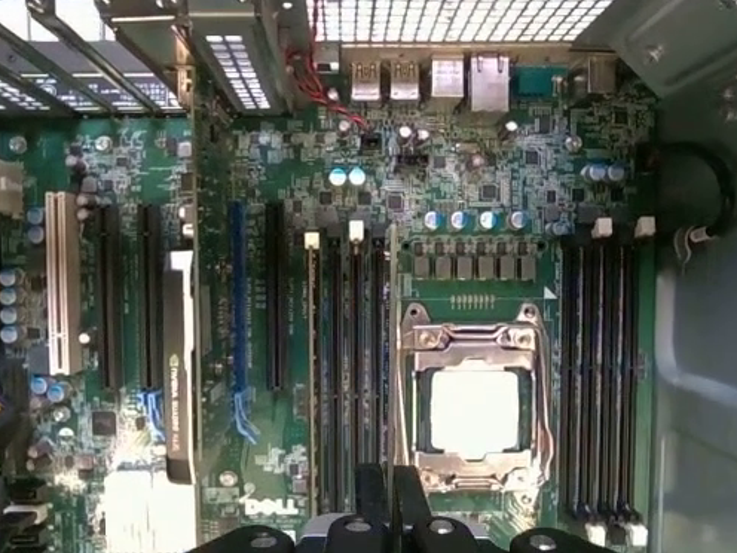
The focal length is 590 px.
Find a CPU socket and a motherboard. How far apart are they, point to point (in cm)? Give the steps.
CPU socket: at (477, 393), depth ≈ 28.3 cm
Motherboard: at (251, 308), depth ≈ 28.8 cm
Offset across the image ≈ 11.7 cm
Depth offset = 28.8 − 28.3 = 0.5 cm
Distance = √(offset across the image² + depth offset²) = √(11.7² + 0.5²) = 11.7 cm
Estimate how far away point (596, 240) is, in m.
0.274
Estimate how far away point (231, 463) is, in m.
0.291
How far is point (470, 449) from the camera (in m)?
0.284
